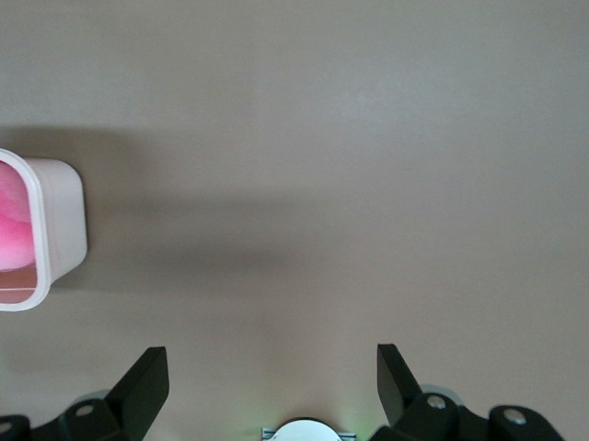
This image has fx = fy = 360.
[request] Find the distance between the pink toy at column 14, row 221 and the camera. (in cm)
[reply] about 51.6 cm
[request] How far off is the spot at pixel column 492, row 250 from whoever took this picture, in cm?
[reply] about 60.3 cm
[request] How far is the spot at pixel column 363, row 396 from me, looking through this camera, in cm?
[reply] about 68.2 cm
[request] Find the depth of the spot at pixel column 211, row 379. (in cm)
[reply] about 69.5 cm
